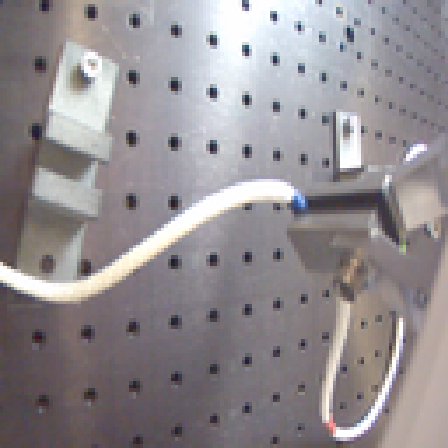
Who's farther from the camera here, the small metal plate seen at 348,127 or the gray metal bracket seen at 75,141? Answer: The small metal plate
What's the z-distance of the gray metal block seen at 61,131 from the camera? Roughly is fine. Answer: 134 millimeters
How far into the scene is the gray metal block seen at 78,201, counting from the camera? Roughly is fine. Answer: 139 millimeters
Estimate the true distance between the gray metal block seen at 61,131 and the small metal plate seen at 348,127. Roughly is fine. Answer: 209 millimeters
